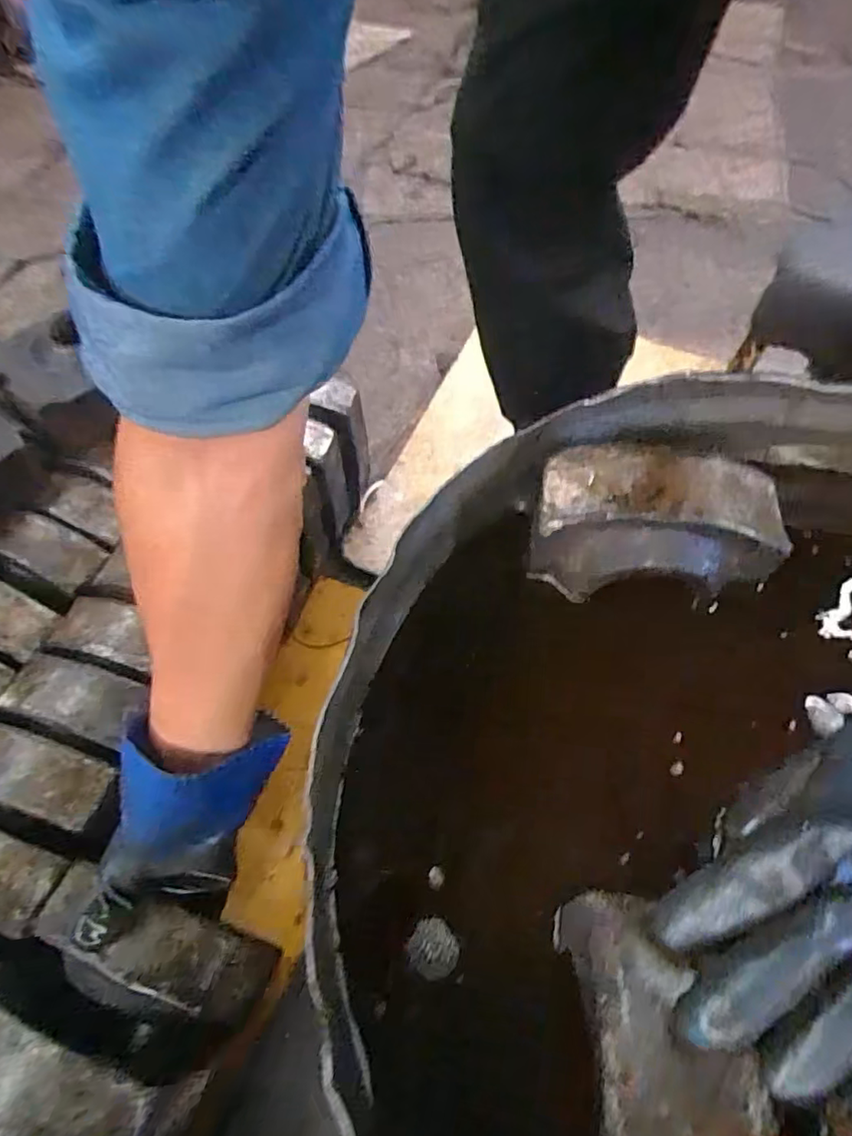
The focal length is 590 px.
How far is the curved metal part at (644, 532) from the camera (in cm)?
39.2
